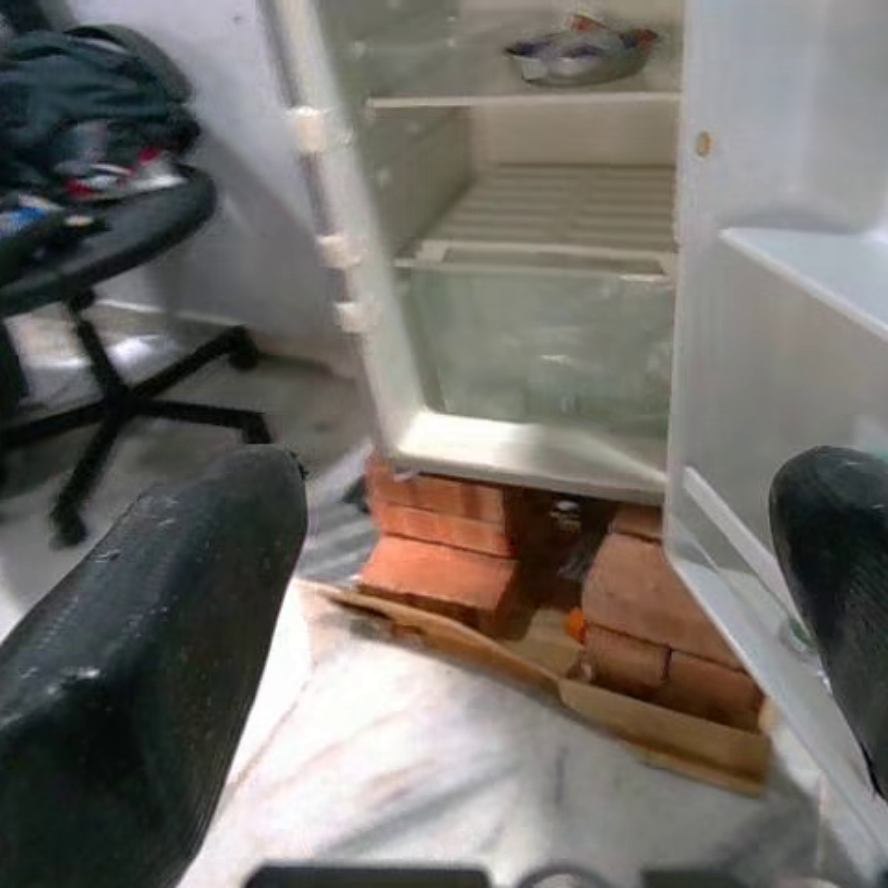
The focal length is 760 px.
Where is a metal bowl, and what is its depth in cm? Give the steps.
Position in the image: (576, 49)
Edge pixels: (516, 63), (657, 39)
Size in the image = √((657 − 516)² + (63 − 39)²) = 143 px
Physical size ≈ 13.7 cm
Distance from the camera = focal length × physical size ÷ size in the image = 760 × 13.7 ÷ 143 = 72.8 cm
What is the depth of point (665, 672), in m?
0.850
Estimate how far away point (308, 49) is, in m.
0.695
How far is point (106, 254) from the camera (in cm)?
106.6
